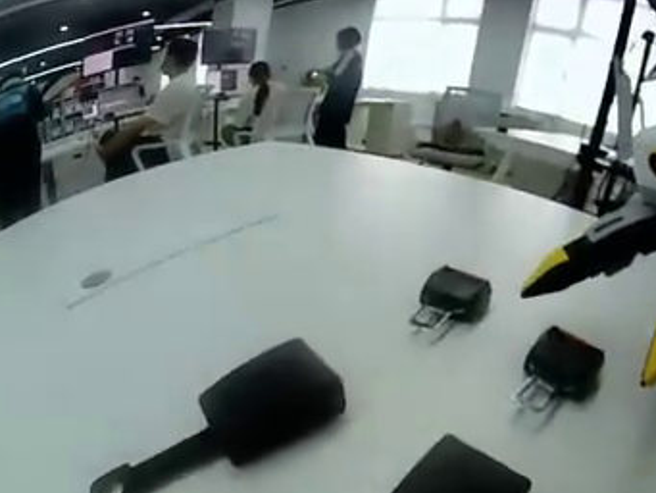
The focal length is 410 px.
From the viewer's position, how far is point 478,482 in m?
0.14

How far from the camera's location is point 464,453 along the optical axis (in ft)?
0.52

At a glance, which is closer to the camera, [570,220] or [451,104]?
[570,220]

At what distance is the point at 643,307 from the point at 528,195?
415 mm

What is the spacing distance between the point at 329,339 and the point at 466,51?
16.726 feet

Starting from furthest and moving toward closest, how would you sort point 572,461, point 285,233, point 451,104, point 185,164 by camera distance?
1. point 451,104
2. point 185,164
3. point 285,233
4. point 572,461

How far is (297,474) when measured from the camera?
0.602 feet

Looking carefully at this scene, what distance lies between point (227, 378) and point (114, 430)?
0.09 metres

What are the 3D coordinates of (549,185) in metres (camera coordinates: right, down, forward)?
(1.251, -0.418, 2.154)

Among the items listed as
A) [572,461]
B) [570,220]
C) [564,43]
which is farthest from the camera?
[564,43]

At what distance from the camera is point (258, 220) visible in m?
0.54

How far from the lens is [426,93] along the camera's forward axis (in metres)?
4.87

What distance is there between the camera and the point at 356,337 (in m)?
0.29

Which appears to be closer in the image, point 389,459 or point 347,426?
point 389,459

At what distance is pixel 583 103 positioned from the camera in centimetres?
365.4

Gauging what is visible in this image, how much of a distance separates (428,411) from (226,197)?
20.21 inches

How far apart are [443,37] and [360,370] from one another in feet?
17.36

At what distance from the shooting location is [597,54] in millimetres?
3443

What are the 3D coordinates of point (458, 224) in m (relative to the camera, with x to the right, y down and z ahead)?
(0.173, -0.033, 0.534)

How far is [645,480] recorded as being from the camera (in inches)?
5.97

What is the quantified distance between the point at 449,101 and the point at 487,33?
5.981 feet

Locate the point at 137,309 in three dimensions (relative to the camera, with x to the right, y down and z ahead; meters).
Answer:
(-0.174, 0.044, 0.342)

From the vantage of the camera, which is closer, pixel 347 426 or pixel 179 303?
pixel 347 426
